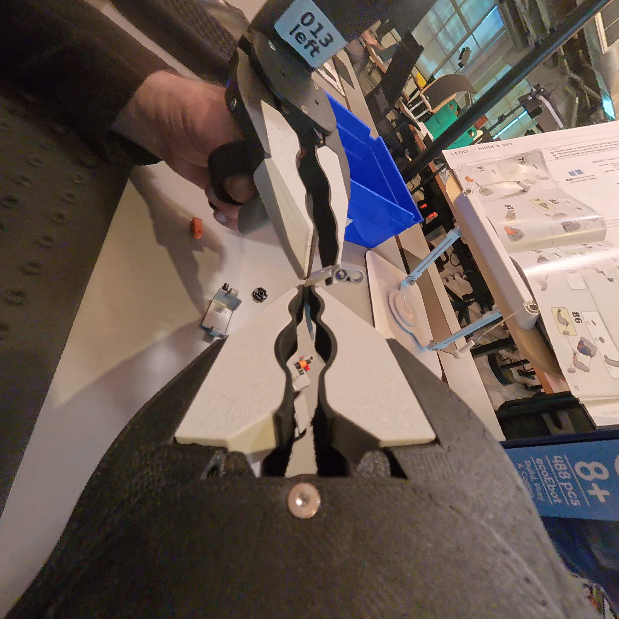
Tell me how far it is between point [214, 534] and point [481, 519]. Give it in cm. 4.8 cm
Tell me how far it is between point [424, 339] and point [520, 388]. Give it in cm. 362.9 cm
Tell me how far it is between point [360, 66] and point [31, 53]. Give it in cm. 438.0 cm
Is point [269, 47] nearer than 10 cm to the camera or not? nope
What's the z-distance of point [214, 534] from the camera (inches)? 1.7 in
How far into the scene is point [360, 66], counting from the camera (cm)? 341.3 cm
